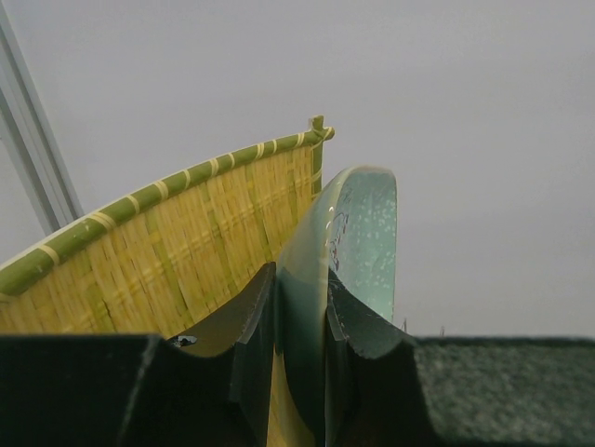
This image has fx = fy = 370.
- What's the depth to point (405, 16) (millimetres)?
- Its depth is about 312 millimetres.
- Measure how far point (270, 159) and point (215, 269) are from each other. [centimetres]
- That's roughly 6.0 centimetres.
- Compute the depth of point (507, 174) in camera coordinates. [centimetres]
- It's roughly 36.8 centimetres from the lens.
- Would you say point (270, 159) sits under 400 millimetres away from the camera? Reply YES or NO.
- YES
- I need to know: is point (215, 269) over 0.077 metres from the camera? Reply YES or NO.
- YES
